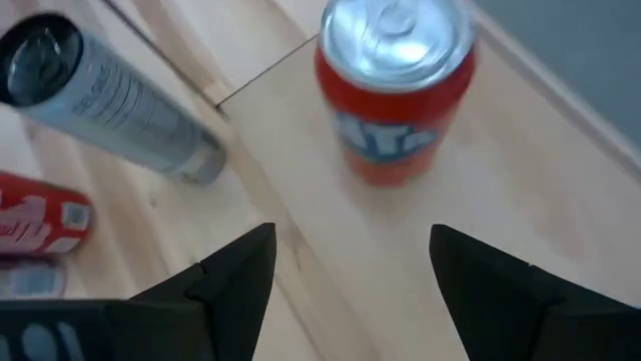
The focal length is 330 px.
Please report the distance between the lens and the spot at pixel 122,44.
14.6 in

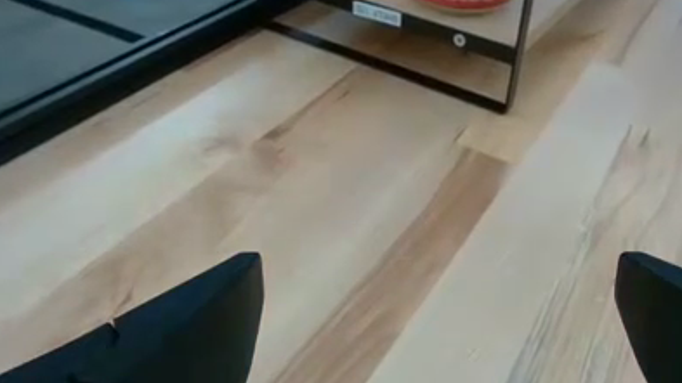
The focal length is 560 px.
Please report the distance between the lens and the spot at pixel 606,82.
14.5 in

